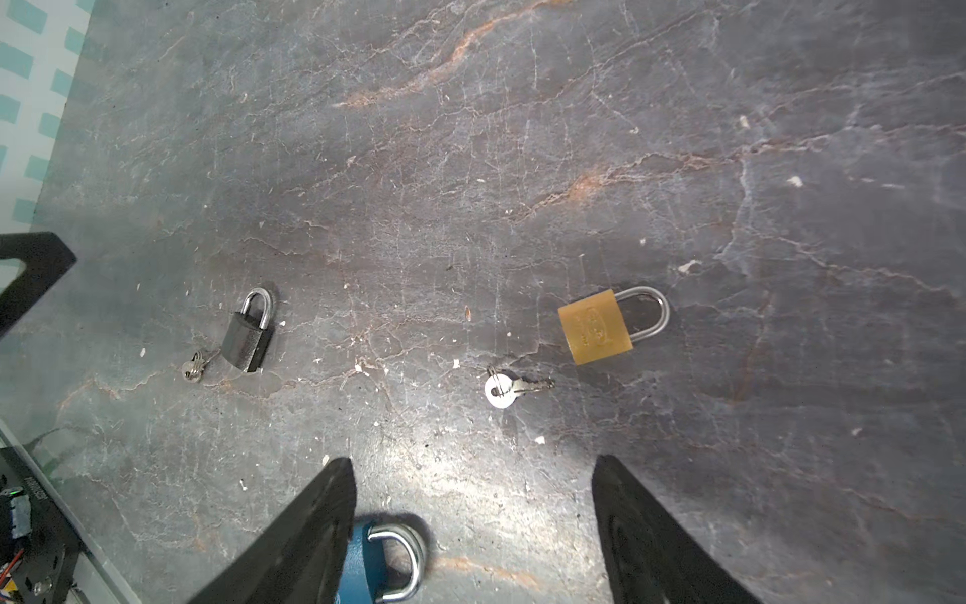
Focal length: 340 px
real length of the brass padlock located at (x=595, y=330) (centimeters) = 4
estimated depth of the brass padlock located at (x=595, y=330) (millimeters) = 142
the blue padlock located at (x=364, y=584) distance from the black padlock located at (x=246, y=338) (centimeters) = 16
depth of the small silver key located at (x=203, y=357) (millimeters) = 259
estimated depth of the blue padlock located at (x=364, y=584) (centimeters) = 16
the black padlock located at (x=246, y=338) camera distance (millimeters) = 225
